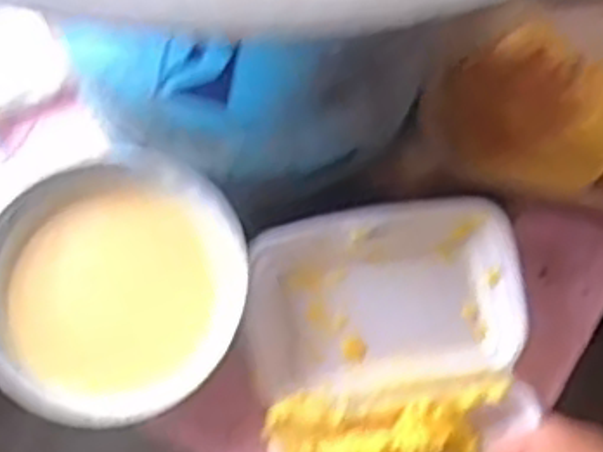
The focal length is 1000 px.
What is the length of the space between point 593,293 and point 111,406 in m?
0.34

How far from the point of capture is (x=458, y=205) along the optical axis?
0.67 meters

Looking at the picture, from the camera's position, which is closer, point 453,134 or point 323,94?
point 323,94

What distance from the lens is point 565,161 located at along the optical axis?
2.300 ft

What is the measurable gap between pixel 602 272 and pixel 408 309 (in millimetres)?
144

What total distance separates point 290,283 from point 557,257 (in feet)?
0.63

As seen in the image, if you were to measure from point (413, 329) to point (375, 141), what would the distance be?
0.13 m

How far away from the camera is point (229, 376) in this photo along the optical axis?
66.3 centimetres

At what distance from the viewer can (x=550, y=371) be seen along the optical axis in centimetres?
68.9

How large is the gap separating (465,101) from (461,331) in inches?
6.68

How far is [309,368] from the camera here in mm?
680

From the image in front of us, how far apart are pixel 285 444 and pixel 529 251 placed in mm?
220

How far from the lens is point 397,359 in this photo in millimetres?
691

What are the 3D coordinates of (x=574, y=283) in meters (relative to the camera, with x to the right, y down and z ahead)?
(0.192, 0.040, 0.708)

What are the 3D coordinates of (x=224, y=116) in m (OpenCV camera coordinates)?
(-0.045, -0.064, 0.586)

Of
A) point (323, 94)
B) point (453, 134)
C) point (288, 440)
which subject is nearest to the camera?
point (323, 94)

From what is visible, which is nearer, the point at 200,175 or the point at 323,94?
the point at 323,94

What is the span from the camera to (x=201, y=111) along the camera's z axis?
584 mm

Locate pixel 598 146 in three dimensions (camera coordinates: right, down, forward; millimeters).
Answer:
(207, -55, 704)

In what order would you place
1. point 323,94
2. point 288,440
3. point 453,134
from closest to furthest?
point 323,94, point 288,440, point 453,134

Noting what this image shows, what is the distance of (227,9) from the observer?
1.115 feet

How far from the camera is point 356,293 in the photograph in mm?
682
